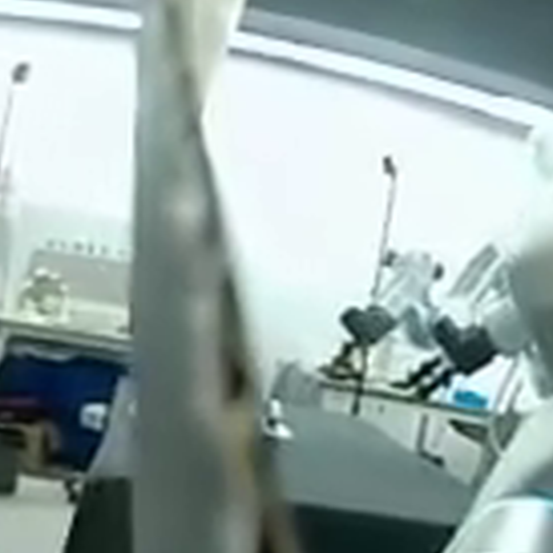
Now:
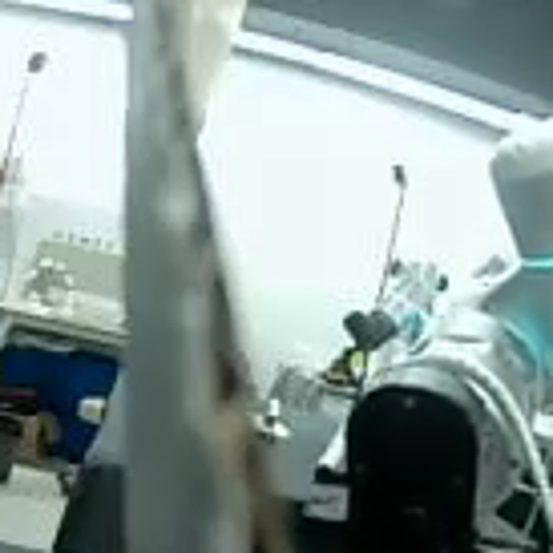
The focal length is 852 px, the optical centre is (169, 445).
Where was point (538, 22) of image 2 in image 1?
[519, 5]
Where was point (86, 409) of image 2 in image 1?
[89, 416]
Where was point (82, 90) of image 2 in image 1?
[67, 98]
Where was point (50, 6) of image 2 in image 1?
[31, 14]
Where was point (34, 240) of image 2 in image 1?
[27, 249]
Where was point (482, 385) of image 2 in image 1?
moved
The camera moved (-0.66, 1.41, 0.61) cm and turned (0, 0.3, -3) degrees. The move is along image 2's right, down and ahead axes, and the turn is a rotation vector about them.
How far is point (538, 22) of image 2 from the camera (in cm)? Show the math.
Match in image 1: (519, 5)
Lens distortion: too large to triangulate
Depth by eye: about 421.6 cm
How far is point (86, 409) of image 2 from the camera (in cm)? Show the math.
Match in image 1: (89, 416)
Lens distortion: small
With the camera's turn undone = (89, 416) rotated by (0, -0.3, 3) degrees = (86, 412)
Disparity in y = 412 - 409 = 3 px, too small to triangulate
Depth by eye: about 416.7 cm
